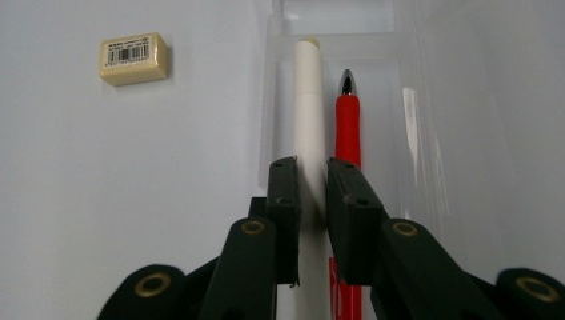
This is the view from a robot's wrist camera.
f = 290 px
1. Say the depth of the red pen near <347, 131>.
Roughly 13.3 cm.
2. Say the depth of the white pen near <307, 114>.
Roughly 9.8 cm.
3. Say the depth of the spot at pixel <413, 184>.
Roughly 13.6 cm.
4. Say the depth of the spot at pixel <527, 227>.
Roughly 12.7 cm.
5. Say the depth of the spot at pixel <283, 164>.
Roughly 9.2 cm.
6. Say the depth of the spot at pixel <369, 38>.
Roughly 15.8 cm.
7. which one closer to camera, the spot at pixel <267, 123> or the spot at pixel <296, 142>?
The spot at pixel <296, 142> is closer to the camera.
